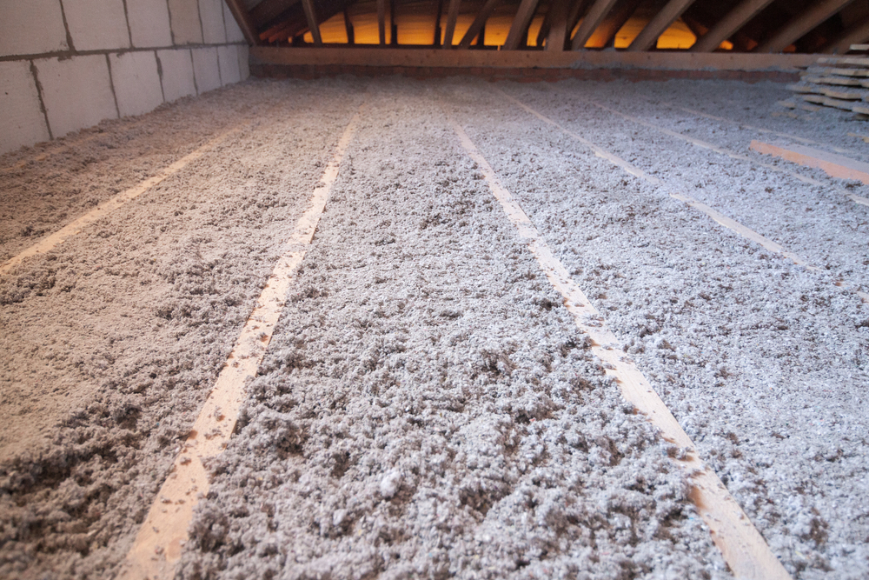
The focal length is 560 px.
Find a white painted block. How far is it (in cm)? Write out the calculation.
Location: (76, 92)
Edges: (57, 58), (91, 124)
Size in pixels = √((91 - 57)² + (124 - 58)²) = 74 px
Physical size ≈ 32.8 cm
Distance from the camera = focal length · physical size / size in pixels = 560 · 32.8 / 74 = 248.2 cm
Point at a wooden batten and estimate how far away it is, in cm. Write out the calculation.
Location: (533, 59)
Edges: (250, 50), (837, 59)
Size in pixels = √((837 - 250)² + (59 - 50)²) = 587 px
Physical size ≈ 469.7 cm
Distance from the camera = focal length · physical size / size in pixels = 560 · 469.7 / 587 = 448.1 cm
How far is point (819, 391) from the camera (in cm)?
144.1
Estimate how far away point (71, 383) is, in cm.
139.1
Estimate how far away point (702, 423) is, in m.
1.377
